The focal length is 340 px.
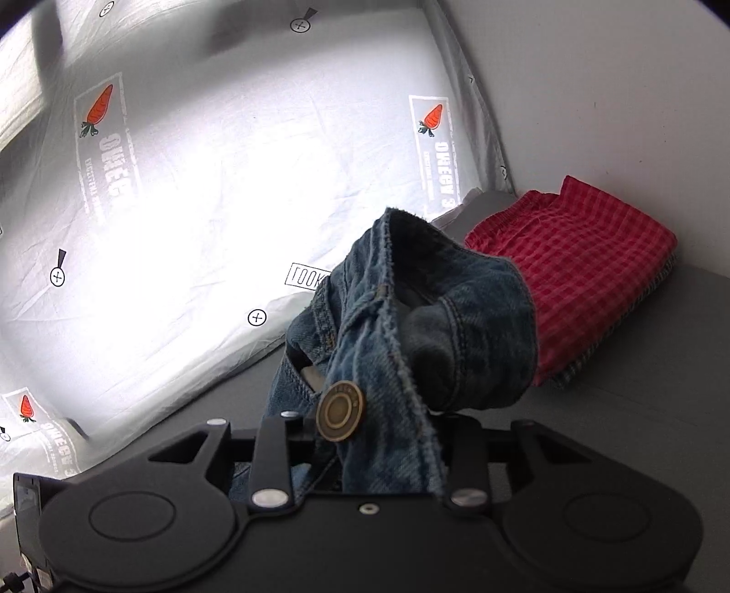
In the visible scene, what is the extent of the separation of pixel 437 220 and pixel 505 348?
1.696 feet

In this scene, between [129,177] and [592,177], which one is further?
[592,177]

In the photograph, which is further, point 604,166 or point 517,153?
point 517,153

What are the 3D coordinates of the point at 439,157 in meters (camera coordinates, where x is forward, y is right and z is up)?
(0.545, 0.117, 0.278)

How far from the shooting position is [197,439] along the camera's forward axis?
79mm

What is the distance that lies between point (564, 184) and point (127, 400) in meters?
0.722

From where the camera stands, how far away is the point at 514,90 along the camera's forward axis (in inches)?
16.21

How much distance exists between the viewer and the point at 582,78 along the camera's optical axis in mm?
297

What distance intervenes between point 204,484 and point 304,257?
1.569 ft

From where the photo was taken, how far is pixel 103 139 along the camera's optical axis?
28.2cm

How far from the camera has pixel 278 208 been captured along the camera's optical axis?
1.507ft

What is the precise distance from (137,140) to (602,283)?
1.790 ft

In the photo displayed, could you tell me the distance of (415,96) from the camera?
478 millimetres

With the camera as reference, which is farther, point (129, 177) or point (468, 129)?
point (468, 129)

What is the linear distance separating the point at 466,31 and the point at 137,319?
68.0cm

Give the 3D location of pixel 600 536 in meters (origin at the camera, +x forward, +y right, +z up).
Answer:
(0.039, 0.039, -0.037)

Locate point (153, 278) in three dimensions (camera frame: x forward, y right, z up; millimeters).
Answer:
(395, -297, 52)

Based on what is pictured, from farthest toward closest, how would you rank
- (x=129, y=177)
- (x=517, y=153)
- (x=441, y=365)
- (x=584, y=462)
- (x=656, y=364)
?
(x=517, y=153), (x=129, y=177), (x=656, y=364), (x=441, y=365), (x=584, y=462)

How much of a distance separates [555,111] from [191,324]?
618 millimetres

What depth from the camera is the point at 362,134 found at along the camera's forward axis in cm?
47.0

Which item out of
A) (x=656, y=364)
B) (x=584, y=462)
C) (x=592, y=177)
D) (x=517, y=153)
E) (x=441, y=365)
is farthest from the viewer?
(x=517, y=153)

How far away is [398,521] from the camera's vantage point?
0.167 feet

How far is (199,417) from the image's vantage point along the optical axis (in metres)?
0.433
